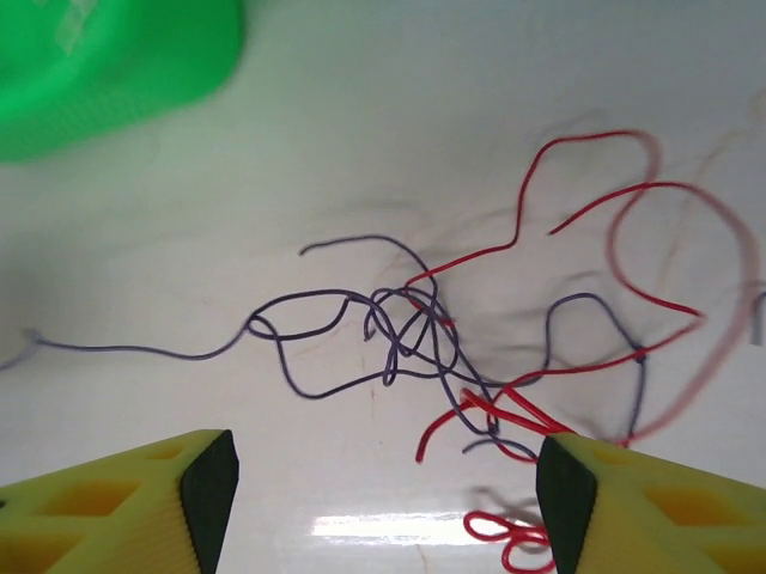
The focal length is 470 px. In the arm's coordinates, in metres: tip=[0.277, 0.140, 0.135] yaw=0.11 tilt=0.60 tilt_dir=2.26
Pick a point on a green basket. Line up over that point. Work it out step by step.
Green basket: pixel (89, 66)
Where the gripper would land: (481, 371)
Offset right in the picture: about -0.116 m
Offset up in the picture: about 0.109 m
Picture right, in the arm's axes = (cos(yaw), sin(yaw)) = (cos(0.11), sin(0.11)) = (0.994, 0.110)
Picture up, in the arm's axes = (-sin(yaw), cos(yaw)) = (-0.110, 0.994)
Move = offset right * picture right + offset up * picture up = -0.116 * (0.994, 0.110) + 0.109 * (-0.110, 0.994) = (-0.127, 0.096) m
Target = tip + move = (0.277, 0.140) + (-0.127, 0.096) = (0.150, 0.236) m
Distance to move = sqrt((-0.127)^2 + 0.096^2) = 0.159 m
Lined up to begin with (within 0.02 m)? 0.159 >= 0.02, so no
